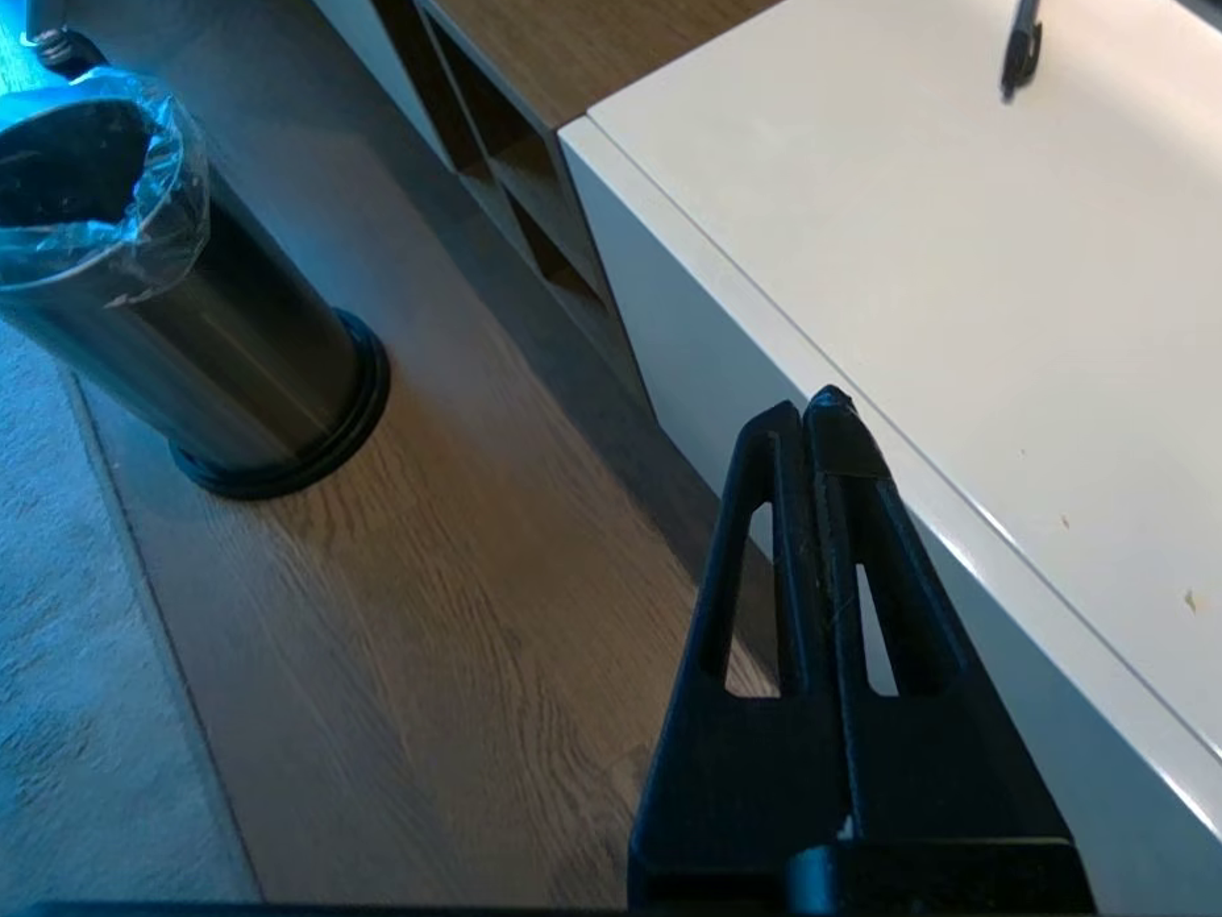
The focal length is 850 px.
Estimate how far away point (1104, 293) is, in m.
0.348
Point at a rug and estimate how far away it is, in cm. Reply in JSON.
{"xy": [38, 701], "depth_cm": 74.4}
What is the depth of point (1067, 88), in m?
0.404
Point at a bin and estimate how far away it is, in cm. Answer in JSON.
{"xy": [91, 231], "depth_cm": 58.2}
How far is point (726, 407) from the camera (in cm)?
46.1
